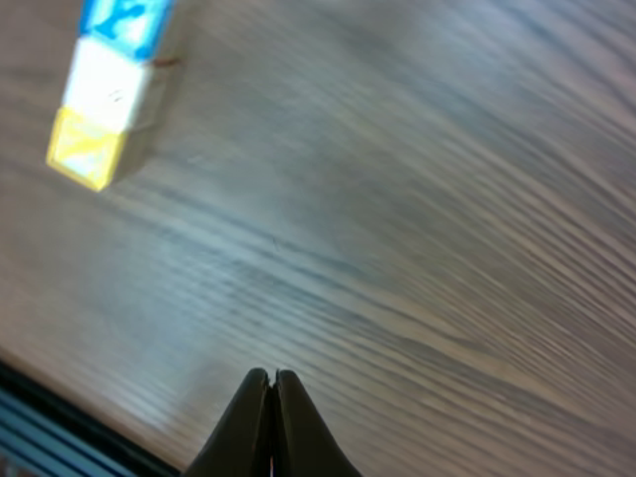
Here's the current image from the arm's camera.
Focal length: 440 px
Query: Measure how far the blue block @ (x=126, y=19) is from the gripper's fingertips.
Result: About 148 mm.
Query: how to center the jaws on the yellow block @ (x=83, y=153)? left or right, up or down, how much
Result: Left: 84 mm and up: 23 mm.
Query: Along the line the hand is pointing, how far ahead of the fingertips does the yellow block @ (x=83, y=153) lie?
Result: About 119 mm.
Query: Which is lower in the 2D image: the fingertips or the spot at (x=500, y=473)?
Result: The spot at (x=500, y=473).
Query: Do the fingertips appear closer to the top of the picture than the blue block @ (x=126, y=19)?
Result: No.
